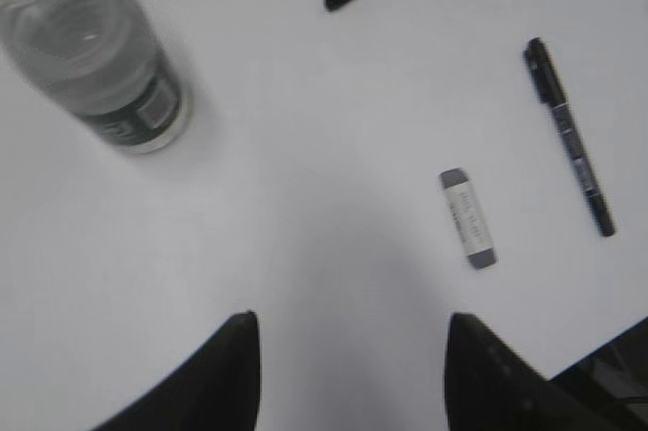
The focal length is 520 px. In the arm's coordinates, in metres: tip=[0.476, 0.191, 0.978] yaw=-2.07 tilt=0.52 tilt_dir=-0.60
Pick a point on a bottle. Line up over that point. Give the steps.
Bottle: pixel (77, 33)
Spot straight below the gripper: (327, 318)
Offset right in the picture ≈ -0.104 m
Offset up in the picture ≈ 0.118 m
Picture right, in the arm's axes = (cos(yaw), sin(yaw)) = (cos(-2.07), sin(-2.07)) = (-0.479, -0.878)
Picture up, in the arm's axes = (-sin(yaw), cos(yaw)) = (0.878, -0.479)
Move = offset right * picture right + offset up * picture up = -0.104 * (-0.479, -0.878) + 0.118 * (0.878, -0.479) = (0.153, 0.035) m
Target = tip + move = (0.476, 0.191) + (0.153, 0.035) = (0.629, 0.226) m
Length of the move = sqrt(0.153^2 + 0.035^2) = 0.157 m
Lined up to begin with (within 0.02 m)? 0.157 >= 0.02, so no
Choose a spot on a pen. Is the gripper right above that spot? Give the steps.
Pen: pixel (548, 85)
Spot straight below the gripper: (327, 318)
Offset right in the picture ≈ 0.144 m
Offset up in the picture ≈ 0.151 m
Picture right, in the arm's axes = (cos(yaw), sin(yaw)) = (cos(-2.07), sin(-2.07)) = (-0.479, -0.878)
Picture up, in the arm's axes = (-sin(yaw), cos(yaw)) = (0.878, -0.479)
Move = offset right * picture right + offset up * picture up = 0.144 * (-0.479, -0.878) + 0.151 * (0.878, -0.479) = (0.064, -0.199) m
Target = tip + move = (0.476, 0.191) + (0.064, -0.199) = (0.540, -0.008) m
Length of the move = sqrt(0.064^2 + (-0.199)^2) = 0.209 m
Lined up (within 0.02 m)? 0.209 >= 0.02, so no
